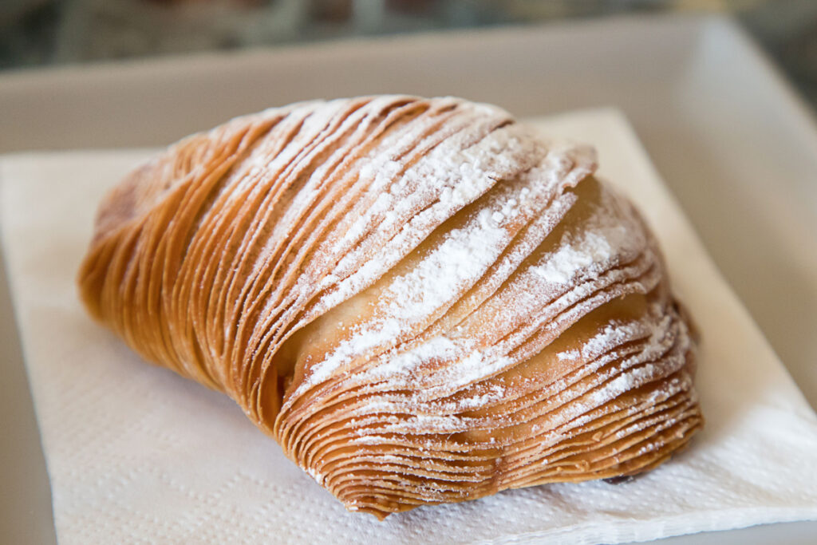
### Say the depth of the shell-shaped pastry. [cm]
about 22.2 centimetres

### How far off is point (464, 373) from whoever took this picture, in cm?
about 22.0 centimetres

### I'd like the distance from the camera to point (475, 268). [cm]
about 22.1 centimetres

### How far off is point (434, 227) from whoever took this picture, in cm?
about 22.3 centimetres

